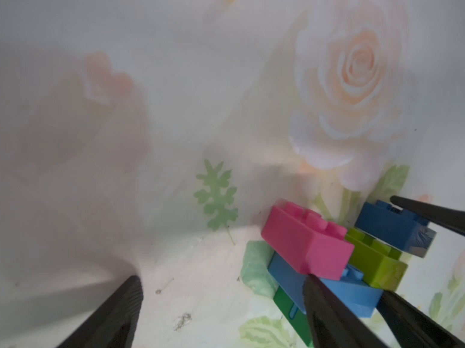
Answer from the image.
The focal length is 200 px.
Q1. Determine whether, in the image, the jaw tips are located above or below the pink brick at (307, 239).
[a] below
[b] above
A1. a

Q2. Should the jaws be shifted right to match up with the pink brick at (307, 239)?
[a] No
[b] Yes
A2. b

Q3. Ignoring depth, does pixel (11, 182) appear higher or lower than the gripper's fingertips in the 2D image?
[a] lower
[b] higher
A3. b

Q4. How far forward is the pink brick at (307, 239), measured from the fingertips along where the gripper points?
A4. 11 millimeters

